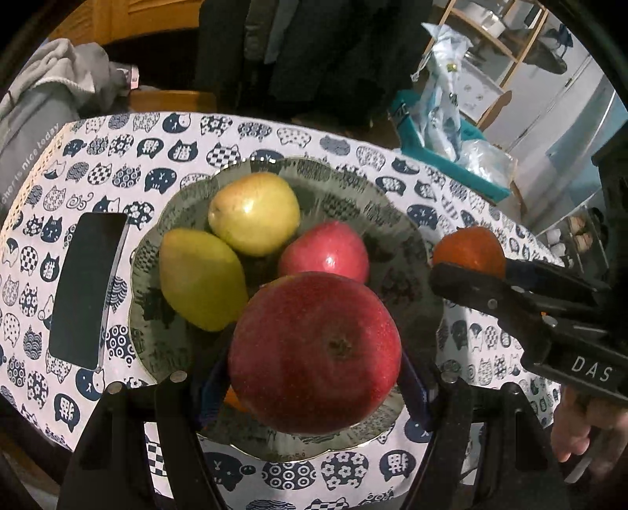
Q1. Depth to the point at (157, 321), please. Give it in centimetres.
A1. Seen from the camera, the point at (157, 321) lies at a depth of 16.6 cm.

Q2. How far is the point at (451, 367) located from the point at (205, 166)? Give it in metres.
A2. The distance from the point at (451, 367) to the point at (205, 166) is 0.332 m.

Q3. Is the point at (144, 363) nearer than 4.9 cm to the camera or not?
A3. no

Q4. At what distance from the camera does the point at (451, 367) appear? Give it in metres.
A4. The camera is separated from the point at (451, 367) by 0.188 m.

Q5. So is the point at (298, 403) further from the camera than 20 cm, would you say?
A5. no

